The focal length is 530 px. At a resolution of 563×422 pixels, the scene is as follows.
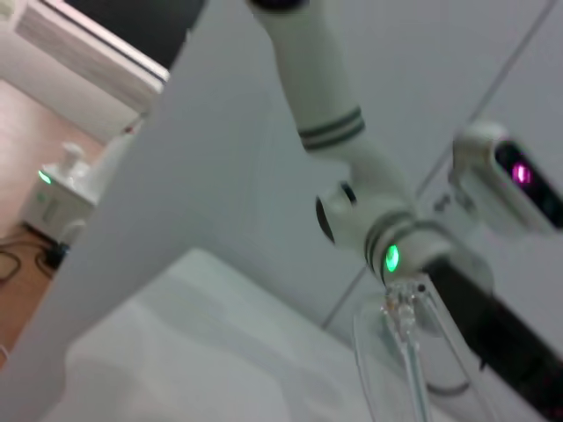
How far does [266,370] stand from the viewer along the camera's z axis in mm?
537

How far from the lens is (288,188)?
723 millimetres

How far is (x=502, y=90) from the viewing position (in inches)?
26.25

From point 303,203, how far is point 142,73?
3.176 m

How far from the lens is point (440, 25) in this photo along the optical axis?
0.647m

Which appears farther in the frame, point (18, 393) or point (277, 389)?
point (18, 393)

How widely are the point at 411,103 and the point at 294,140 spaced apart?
0.154 metres

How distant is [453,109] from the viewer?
66.5 centimetres

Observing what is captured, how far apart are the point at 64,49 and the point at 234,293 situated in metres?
3.483

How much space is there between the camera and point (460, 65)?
0.656m

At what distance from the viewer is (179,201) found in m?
0.732

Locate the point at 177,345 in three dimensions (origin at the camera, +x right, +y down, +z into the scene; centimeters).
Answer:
(-9.9, 11.9, 47.8)

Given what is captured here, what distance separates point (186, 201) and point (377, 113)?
11.08 inches

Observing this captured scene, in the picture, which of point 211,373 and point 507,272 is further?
point 507,272

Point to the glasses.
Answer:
(409, 370)

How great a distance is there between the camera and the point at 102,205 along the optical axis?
736 millimetres

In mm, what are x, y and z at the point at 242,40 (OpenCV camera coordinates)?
(-57, -216, 669)
